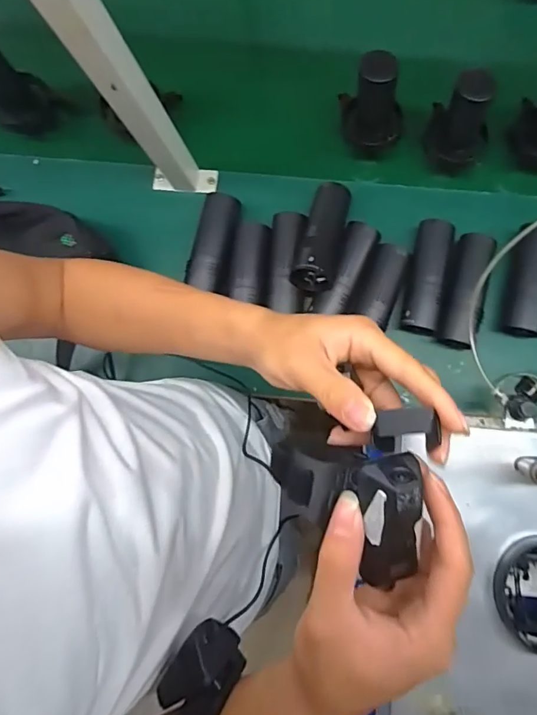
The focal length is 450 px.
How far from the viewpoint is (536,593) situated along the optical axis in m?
0.500

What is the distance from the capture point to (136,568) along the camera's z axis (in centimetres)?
31.1

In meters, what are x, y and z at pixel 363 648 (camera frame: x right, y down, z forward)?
(0.051, 0.137, 0.239)

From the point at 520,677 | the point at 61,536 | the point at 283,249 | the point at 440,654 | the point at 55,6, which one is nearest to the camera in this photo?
the point at 440,654

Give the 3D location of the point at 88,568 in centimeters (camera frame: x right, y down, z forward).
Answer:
(-8.9, 10.4, 27.4)

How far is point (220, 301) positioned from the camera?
0.341 m

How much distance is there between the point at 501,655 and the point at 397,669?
318 mm

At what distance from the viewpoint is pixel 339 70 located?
0.703m

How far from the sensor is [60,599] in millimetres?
255

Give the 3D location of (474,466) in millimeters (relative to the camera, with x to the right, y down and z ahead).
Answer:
(231, 111, 482)

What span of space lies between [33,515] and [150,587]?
0.332 ft

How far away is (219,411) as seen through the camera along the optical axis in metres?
0.516

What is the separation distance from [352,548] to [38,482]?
16.2 cm

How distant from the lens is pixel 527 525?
18.46 inches

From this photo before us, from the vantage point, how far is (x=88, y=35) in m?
0.395

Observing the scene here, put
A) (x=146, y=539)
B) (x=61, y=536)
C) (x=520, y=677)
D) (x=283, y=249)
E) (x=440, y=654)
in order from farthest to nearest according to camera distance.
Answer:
(x=283, y=249), (x=520, y=677), (x=146, y=539), (x=61, y=536), (x=440, y=654)

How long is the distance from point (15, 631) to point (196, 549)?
14.4 centimetres

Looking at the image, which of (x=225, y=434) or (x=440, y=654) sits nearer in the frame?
(x=440, y=654)

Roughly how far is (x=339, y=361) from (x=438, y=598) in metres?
0.132

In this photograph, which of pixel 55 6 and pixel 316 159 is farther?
pixel 316 159

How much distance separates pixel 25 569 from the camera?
24.3cm

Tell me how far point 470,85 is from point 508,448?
0.454 metres
